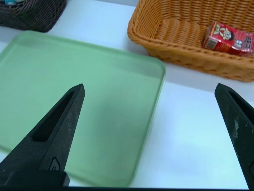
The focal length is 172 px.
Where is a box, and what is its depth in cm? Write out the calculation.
Location: (229, 39)
Endpoints: (207, 34), (253, 48)
Apparent span = sqrt((253 - 207)^2 + (48 - 34)^2) = 48 px
Physical span: about 9.1 cm
Distance = focal length * physical span / apparent span = 172 * 9.1 / 48 = 32.6 cm
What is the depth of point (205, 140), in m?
0.29
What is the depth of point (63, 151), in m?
0.08
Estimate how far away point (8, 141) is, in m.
0.31
